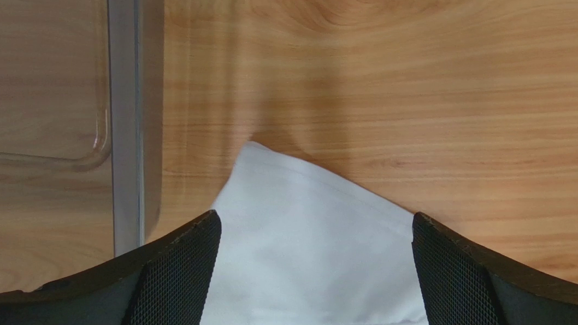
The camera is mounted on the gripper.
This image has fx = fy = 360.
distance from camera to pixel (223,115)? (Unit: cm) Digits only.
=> 22.3
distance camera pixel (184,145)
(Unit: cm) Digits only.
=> 22.9
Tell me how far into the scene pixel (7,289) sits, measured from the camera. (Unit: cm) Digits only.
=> 26.6
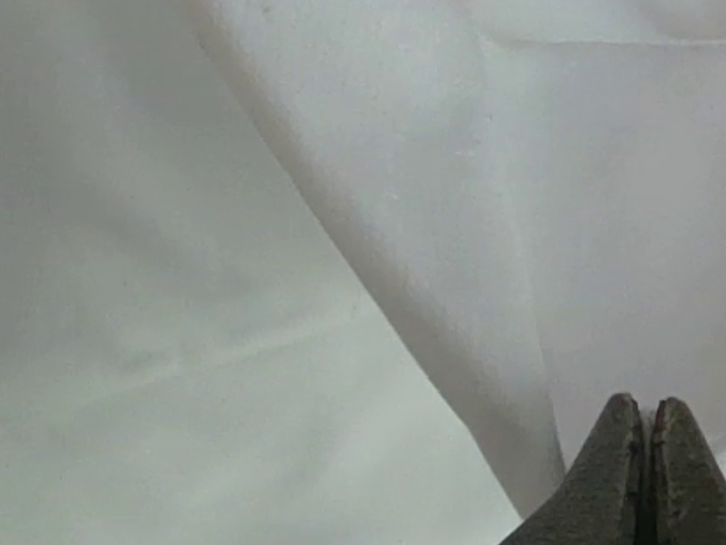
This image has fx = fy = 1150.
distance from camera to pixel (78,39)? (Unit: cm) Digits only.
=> 25.3
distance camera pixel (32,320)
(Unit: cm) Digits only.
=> 25.5
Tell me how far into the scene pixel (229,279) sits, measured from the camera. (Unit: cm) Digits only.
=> 27.3
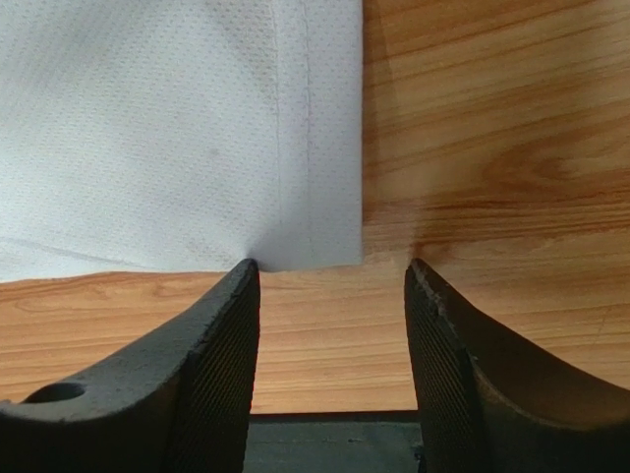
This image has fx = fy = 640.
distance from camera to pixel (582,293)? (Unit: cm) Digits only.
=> 14.2
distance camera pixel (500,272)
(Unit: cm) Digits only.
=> 14.4
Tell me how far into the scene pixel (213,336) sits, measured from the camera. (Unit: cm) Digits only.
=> 9.9
